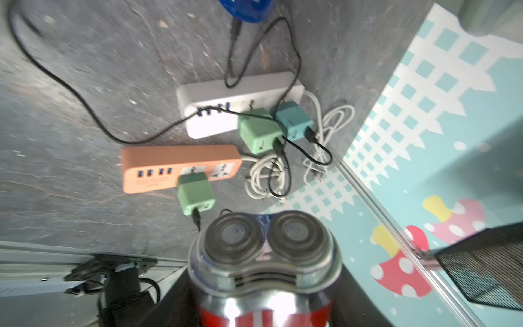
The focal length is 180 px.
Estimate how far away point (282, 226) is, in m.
0.066
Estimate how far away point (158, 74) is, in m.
0.174
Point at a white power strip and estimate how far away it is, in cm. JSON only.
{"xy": [262, 89], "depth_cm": 21.9}
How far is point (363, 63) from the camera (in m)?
0.335
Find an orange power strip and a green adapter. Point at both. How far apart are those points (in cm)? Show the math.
Orange power strip: pixel (153, 166), depth ≈ 21.5 cm
Green adapter: pixel (258, 132), depth ≈ 20.6 cm
Difference across the image ≈ 13.0 cm
Depth difference = 21.5 - 20.6 = 0.9 cm
Distance = sqrt(difference across the image^2 + depth difference^2) = sqrt(13.0^2 + 0.9^2) = 13.0 cm
